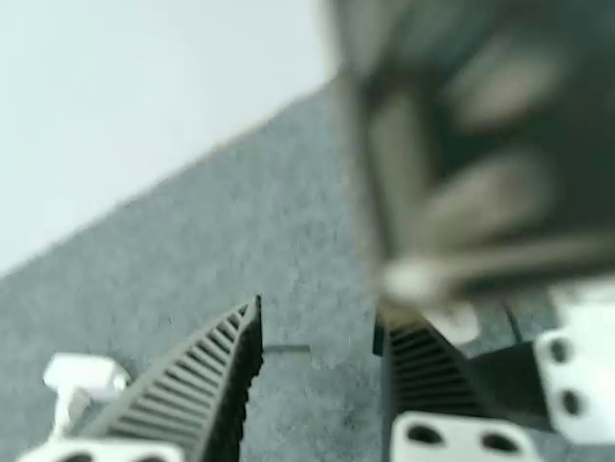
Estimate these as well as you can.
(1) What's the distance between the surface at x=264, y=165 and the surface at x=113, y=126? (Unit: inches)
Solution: My estimate is 6.0 inches.
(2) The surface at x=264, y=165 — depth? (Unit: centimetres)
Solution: It's about 47.2 centimetres away.
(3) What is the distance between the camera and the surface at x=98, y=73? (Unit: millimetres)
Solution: The camera is 400 millimetres from the surface at x=98, y=73.
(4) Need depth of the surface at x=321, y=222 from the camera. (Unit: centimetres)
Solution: It's about 39.6 centimetres away.
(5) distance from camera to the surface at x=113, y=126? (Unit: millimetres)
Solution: It's about 430 millimetres away.
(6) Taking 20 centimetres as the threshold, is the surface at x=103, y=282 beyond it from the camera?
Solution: yes
